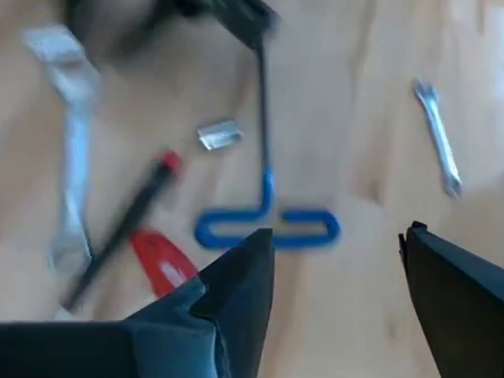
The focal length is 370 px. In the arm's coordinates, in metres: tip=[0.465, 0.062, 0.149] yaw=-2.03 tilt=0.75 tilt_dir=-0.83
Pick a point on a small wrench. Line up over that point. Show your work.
Small wrench: at (425, 91)
Where the gripper would land: (247, 277)
Gap right in the picture ≈ 0.158 m
Gap up in the picture ≈ 0.173 m
Picture right, in the arm's axes = (cos(yaw), sin(yaw)) = (cos(-2.03), sin(-2.03)) = (-0.443, -0.896)
Picture up, in the arm's axes = (-sin(yaw), cos(yaw)) = (0.896, -0.443)
Move = gap right × picture right + gap up × picture up = 0.158 × (-0.443, -0.896) + 0.173 × (0.896, -0.443) = (0.085, -0.218) m
Target = tip + move = (0.465, 0.062) + (0.085, -0.218) = (0.550, -0.156) m
Length of the move = √(0.085² + (-0.218)²) = 0.234 m
Already lined up (within 0.02 m)? 0.234 ≥ 0.02, so no
